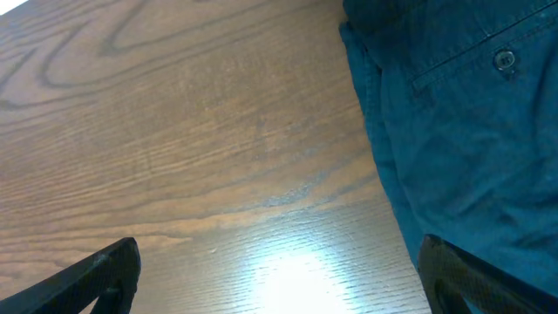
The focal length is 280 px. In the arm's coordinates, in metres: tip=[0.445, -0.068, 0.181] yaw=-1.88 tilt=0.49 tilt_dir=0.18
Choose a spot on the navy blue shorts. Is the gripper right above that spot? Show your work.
Navy blue shorts: pixel (454, 58)
Where the gripper would land: (324, 192)
Error right in the picture ≈ 0.107 m
Error up in the picture ≈ 0.117 m
Picture right, in the arm's axes = (cos(yaw), sin(yaw)) = (cos(-1.88), sin(-1.88)) = (-0.304, -0.953)
Picture up, in the arm's axes = (-sin(yaw), cos(yaw)) = (0.953, -0.304)
Move = error right × picture right + error up × picture up = 0.107 × (-0.304, -0.953) + 0.117 × (0.953, -0.304) = (0.079, -0.138) m
Goal = tip + move = (0.445, -0.068) + (0.079, -0.138) = (0.524, -0.206) m
Length of the move = √(0.079² + (-0.138)²) = 0.159 m
Lined up (within 0.02 m)? 0.159 ≥ 0.02, so no
